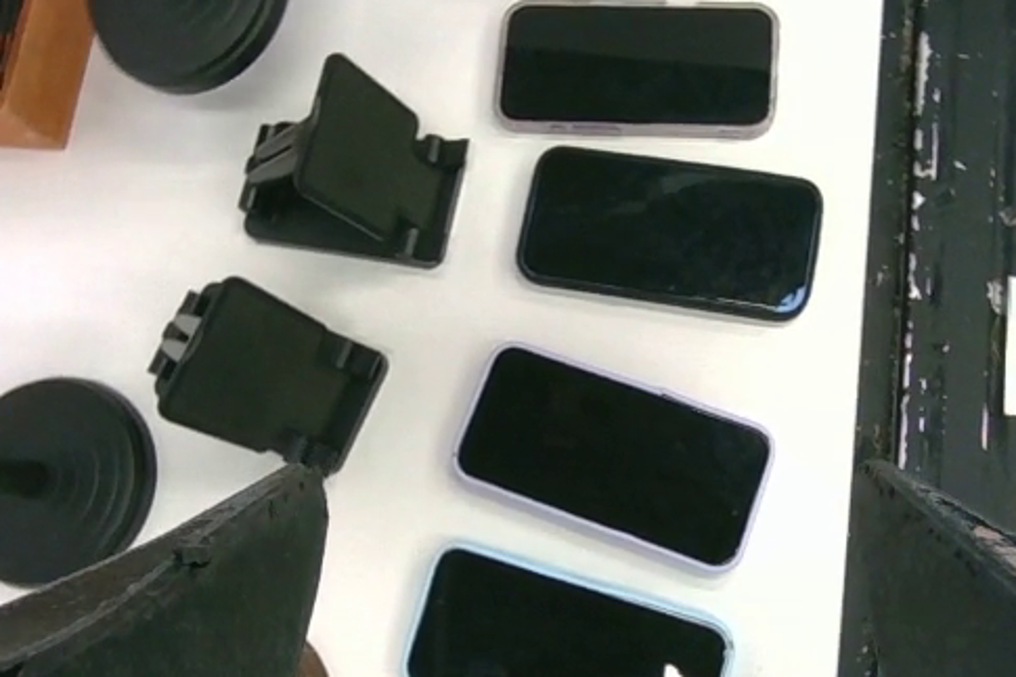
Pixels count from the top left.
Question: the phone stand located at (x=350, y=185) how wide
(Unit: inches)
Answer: 4.1 inches

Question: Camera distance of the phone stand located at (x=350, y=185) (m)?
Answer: 0.424 meters

